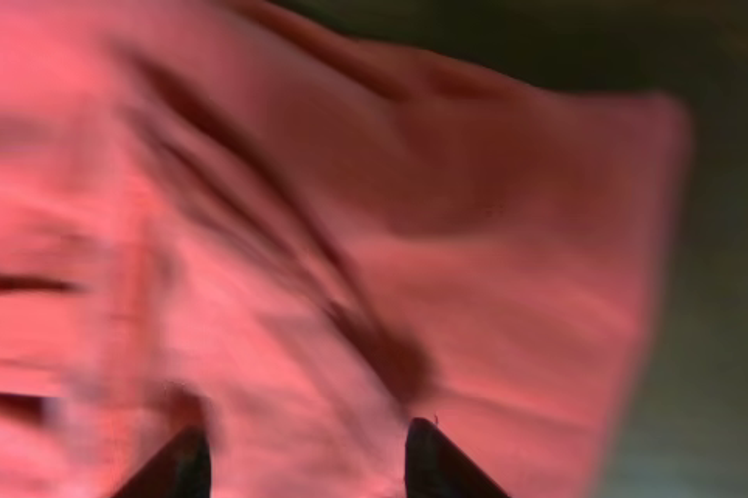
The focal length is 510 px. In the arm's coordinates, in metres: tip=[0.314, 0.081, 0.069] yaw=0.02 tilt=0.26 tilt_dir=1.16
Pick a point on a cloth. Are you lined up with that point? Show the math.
Cloth: pixel (187, 210)
Spot straight below the gripper: (280, 338)
Gap right in the picture ≈ -0.028 m
Gap up in the picture ≈ 0.043 m
Picture right, in the arm's axes = (cos(yaw), sin(yaw)) = (cos(0.02), sin(0.02)) = (1.000, 0.020)
Picture up, in the arm's axes = (-sin(yaw), cos(yaw)) = (-0.020, 1.000)
Move = gap right × picture right + gap up × picture up = -0.028 × (1.000, 0.020) + 0.043 × (-0.020, 1.000) = (-0.029, 0.042) m
New position = tip + move = (0.314, 0.081) + (-0.029, 0.042) = (0.285, 0.123) m
Length of the move = √((-0.029)² + 0.042²) = 0.051 m
Lined up (within 0.02 m)? 0.051 ≥ 0.02, so no
